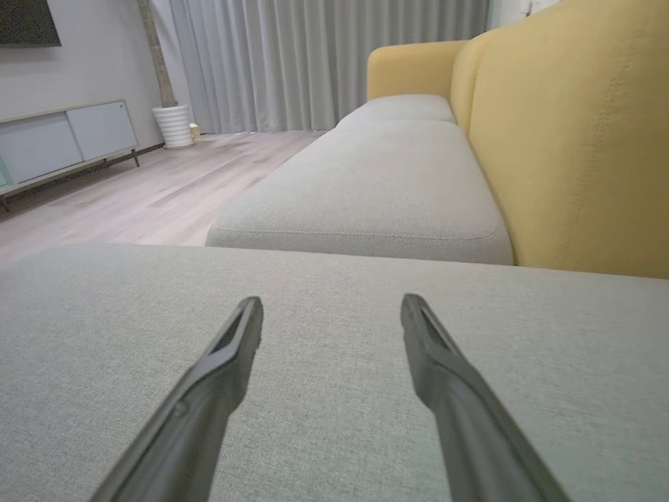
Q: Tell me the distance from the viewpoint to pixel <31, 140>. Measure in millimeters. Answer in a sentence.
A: Seen from the camera, pixel <31, 140> lies at a depth of 1971 mm.
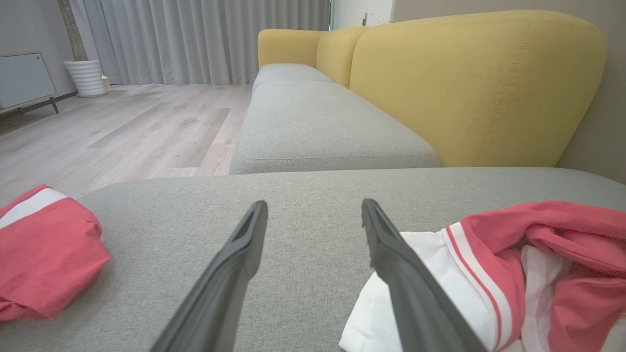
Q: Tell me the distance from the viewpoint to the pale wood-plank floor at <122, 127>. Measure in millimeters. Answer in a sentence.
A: Seen from the camera, the pale wood-plank floor at <122, 127> lies at a depth of 1699 mm.
